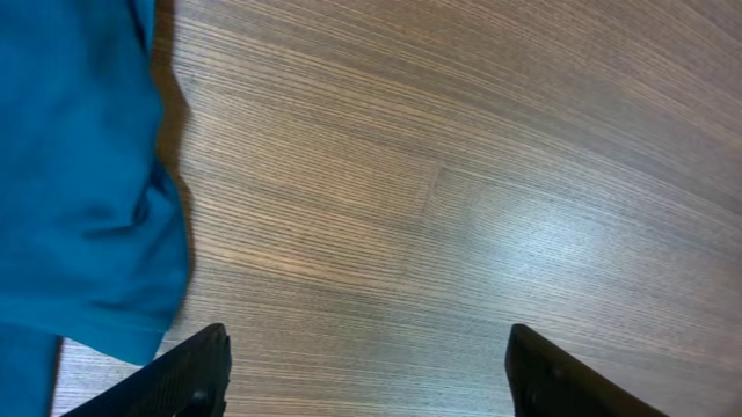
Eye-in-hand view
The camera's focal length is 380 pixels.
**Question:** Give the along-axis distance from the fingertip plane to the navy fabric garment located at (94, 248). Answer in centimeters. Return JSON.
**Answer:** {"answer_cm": 9}

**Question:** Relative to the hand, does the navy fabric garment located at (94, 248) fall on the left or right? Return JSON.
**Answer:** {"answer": "left"}

